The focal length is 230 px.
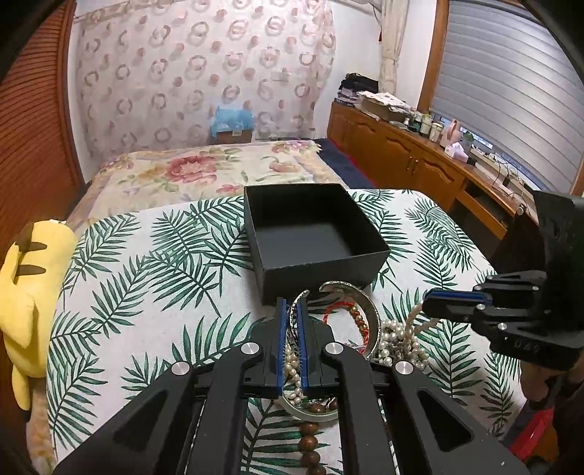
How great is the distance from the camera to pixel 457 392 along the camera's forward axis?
6.00 inches

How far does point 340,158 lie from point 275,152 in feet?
1.267

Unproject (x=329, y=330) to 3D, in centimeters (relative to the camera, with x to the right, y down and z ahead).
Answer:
(1.6, 3.6, 9.3)

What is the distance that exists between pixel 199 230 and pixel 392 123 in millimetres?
1693

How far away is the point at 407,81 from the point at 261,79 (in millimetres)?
1326

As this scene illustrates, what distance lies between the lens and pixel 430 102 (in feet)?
4.427

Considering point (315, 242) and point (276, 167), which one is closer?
point (315, 242)

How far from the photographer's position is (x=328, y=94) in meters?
1.827

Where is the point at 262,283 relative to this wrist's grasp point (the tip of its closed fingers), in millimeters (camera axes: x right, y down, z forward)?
(-24, -6, 56)

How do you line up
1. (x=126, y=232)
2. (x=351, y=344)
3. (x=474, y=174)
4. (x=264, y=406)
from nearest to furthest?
(x=264, y=406)
(x=351, y=344)
(x=126, y=232)
(x=474, y=174)

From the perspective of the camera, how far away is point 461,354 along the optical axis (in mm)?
185

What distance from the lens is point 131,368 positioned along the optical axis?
14.1cm

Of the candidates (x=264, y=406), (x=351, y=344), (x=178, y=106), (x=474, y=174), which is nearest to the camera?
(x=264, y=406)

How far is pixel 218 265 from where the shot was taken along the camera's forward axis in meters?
0.240

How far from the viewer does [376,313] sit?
143mm

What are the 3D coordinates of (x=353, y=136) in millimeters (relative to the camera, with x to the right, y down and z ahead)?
(551, -1004, 1772)

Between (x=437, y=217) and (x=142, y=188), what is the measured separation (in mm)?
1065

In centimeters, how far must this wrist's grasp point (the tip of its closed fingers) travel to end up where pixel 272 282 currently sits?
6.0

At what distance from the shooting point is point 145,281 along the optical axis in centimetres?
20.9

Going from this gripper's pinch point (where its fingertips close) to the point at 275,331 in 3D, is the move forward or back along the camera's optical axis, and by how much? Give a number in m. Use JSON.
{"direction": "back", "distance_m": 0.039}

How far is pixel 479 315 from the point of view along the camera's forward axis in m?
0.113

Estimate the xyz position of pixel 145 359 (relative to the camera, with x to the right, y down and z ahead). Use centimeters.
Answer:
(-13.1, 9.9, 15.2)

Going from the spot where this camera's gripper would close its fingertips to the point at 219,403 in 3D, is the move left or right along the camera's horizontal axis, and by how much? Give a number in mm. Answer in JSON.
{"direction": "left", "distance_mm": 21}

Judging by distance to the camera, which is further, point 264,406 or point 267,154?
point 267,154

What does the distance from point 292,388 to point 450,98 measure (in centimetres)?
212.0

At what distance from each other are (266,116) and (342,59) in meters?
0.974
